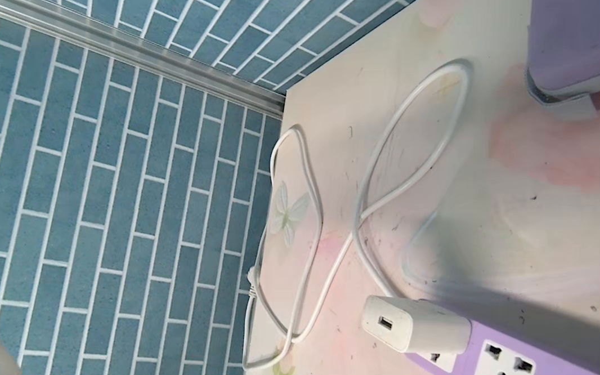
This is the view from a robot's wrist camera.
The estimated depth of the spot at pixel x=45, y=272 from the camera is 0.51m.
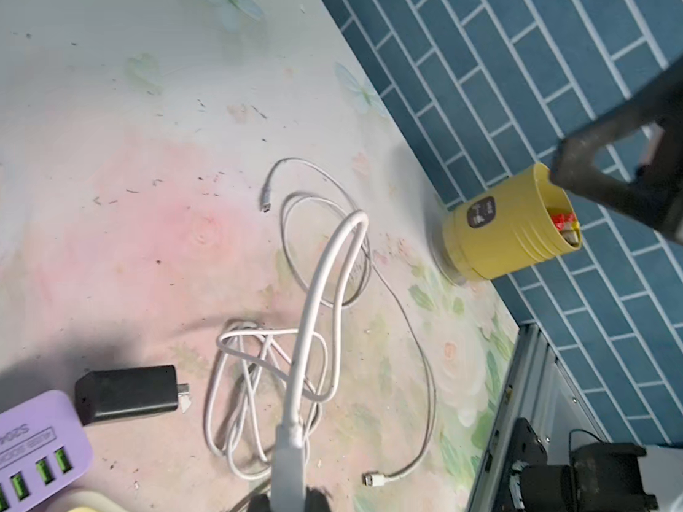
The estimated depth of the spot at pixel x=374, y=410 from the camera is 0.43m.
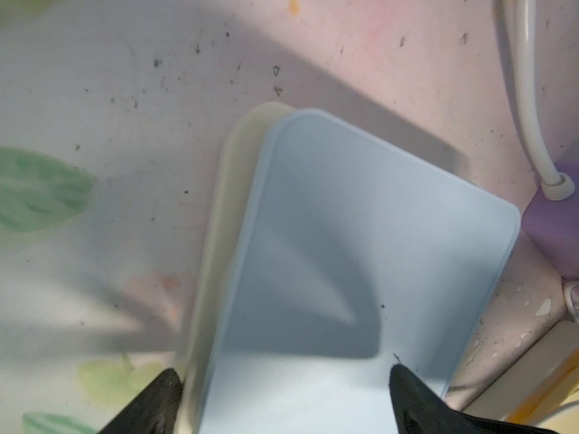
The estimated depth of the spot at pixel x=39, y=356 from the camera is 0.09m.
